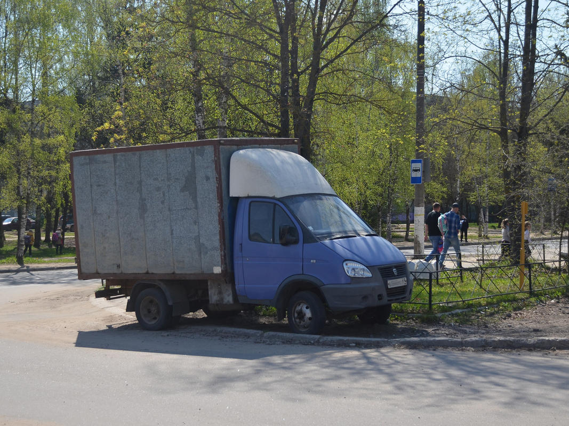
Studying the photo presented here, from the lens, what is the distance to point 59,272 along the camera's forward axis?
1033 inches

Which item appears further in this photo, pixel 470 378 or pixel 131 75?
pixel 131 75

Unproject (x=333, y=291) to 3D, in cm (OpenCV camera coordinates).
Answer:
(74, 119, 926)

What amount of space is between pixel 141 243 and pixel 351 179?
20.5 metres

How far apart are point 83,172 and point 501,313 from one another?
822 centimetres

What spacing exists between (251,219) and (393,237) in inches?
1364

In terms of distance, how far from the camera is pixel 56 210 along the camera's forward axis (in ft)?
149

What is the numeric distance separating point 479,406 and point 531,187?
412 inches

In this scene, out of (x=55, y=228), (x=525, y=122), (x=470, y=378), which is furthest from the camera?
(x=55, y=228)

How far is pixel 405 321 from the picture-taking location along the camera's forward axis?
10747 millimetres

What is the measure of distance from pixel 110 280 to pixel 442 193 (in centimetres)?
3407

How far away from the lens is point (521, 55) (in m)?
16.5

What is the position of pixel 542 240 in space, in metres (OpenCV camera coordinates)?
(7.12, 0.77, 16.92)

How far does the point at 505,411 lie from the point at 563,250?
11.9m

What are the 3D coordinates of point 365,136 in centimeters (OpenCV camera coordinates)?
(406, -386, 3098)

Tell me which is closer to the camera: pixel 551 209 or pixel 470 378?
pixel 470 378

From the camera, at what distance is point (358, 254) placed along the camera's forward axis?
9381 mm

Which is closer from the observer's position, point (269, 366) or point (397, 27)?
point (269, 366)

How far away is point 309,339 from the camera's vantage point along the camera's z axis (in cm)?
936

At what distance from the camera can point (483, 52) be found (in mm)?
18025

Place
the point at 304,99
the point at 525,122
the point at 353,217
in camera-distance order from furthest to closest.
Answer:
the point at 525,122, the point at 304,99, the point at 353,217

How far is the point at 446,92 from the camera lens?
17708 millimetres

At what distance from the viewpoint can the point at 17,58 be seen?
31767 mm
